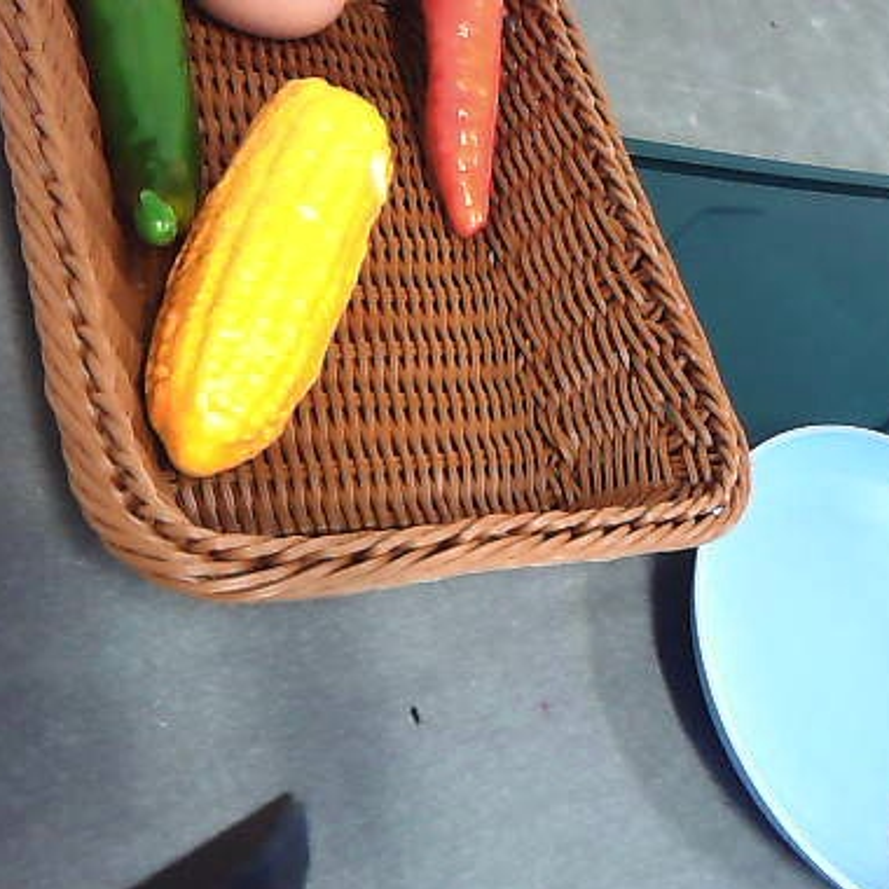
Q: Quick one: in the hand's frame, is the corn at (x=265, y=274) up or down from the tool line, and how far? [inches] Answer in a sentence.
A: The up/down offset of the corn at (x=265, y=274) from the tool axis, in gripper coordinates, is 1.7 inches up.
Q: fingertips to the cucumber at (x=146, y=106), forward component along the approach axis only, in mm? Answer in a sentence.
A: Along where the gripper points, the separation between its tips and the cucumber at (x=146, y=106) is 241 millimeters.
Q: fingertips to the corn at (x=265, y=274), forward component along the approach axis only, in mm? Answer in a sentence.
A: Along where the gripper points, the separation between its tips and the corn at (x=265, y=274) is 194 millimeters.
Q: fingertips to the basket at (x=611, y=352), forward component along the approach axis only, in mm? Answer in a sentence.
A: Along where the gripper points, the separation between its tips and the basket at (x=611, y=352) is 260 millimeters.
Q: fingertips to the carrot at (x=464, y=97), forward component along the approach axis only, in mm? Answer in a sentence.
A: Along where the gripper points, the separation between its tips and the carrot at (x=464, y=97) is 305 millimeters.
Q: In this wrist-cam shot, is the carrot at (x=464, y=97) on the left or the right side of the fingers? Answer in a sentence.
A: The side of the gripper that the carrot at (x=464, y=97) is on is the left.
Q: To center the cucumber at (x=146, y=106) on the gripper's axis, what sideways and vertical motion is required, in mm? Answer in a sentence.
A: To center the cucumber at (x=146, y=106) on the tool axis, the gripper moves 138 millimeters left and 87 millimeters up.
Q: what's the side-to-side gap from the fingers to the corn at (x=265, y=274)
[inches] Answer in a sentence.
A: The side-to-side move that centers the gripper on the corn at (x=265, y=274) is 3.7 inches left.
